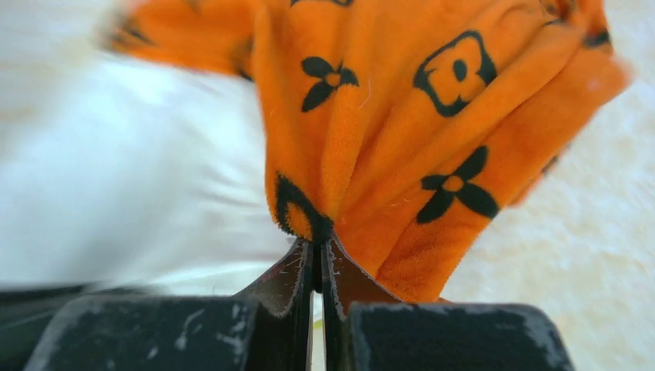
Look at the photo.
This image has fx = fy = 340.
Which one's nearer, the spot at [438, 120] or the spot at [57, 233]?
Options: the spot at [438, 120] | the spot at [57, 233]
the spot at [438, 120]
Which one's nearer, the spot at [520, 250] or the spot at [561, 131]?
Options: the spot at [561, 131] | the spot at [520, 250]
the spot at [561, 131]
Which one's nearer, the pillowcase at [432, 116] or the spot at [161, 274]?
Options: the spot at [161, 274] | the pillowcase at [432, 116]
the pillowcase at [432, 116]
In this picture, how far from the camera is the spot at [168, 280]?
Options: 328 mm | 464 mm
328 mm
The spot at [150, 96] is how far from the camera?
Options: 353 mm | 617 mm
353 mm
